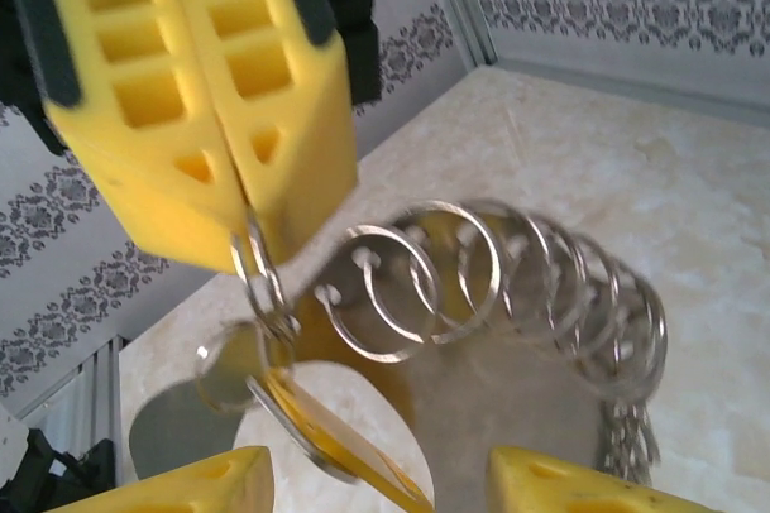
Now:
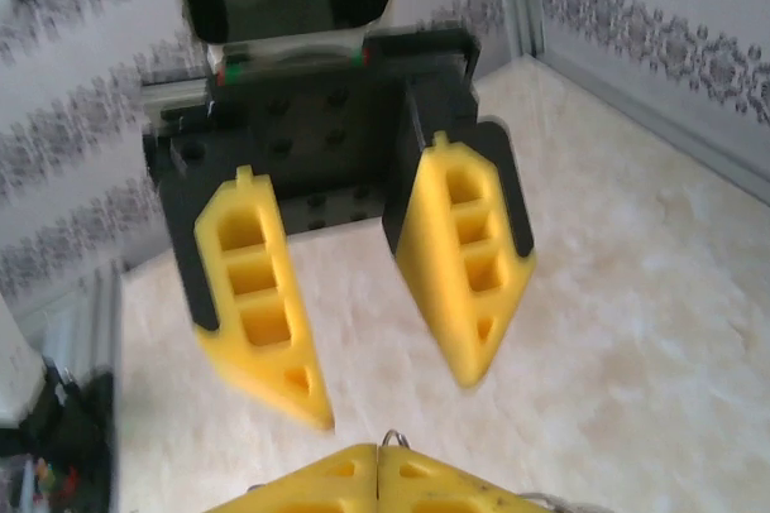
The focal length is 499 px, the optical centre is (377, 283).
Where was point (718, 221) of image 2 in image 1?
[703, 151]
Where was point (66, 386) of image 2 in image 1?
[61, 461]
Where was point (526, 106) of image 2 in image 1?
[489, 106]
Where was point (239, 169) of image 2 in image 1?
out of view
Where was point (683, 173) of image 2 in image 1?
[655, 120]
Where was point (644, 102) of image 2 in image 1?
[601, 73]
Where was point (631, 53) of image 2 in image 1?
[577, 30]
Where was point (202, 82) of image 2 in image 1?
moved
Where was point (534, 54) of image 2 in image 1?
[488, 64]
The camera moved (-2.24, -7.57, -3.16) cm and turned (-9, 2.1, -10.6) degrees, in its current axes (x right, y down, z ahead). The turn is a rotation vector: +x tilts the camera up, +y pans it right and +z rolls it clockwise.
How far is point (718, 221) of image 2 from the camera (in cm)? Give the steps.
Same point in image 1: (703, 151)
Lens distortion: small
Without the rotation = (703, 151) rotated by (9, -2.1, 10.6) degrees = (718, 131)
Disparity in y = 131 - 221 = -90 px
Pixels from centre = 131 - 283 = -152 px
Depth = (focal length * move down - pixels from centre * move ahead) / disparity = (499 * (-7.57) - (-152) * (-3.16)) / (-90) = (-3777.43 - 480.32) / (-90) = -4257.75 / (-90) = 47.3 cm
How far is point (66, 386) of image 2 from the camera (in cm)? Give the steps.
Same point in image 1: (61, 461)
Lens distortion: small
Without the rotation = (61, 461) rotated by (9, -2.1, 10.6) degrees = (26, 319)
Disparity in y = 319 - 386 = -67 px
Pixels from centre = 319 - 283 = 36 px
Depth = (focal length * move down - pixels from centre * move ahead) / disparity = (499 * (-7.57) - 36 * (-3.16)) / (-67) = (-3777.43 - (-113.76)) / (-67) = -3663.67 / (-67) = 54.7 cm
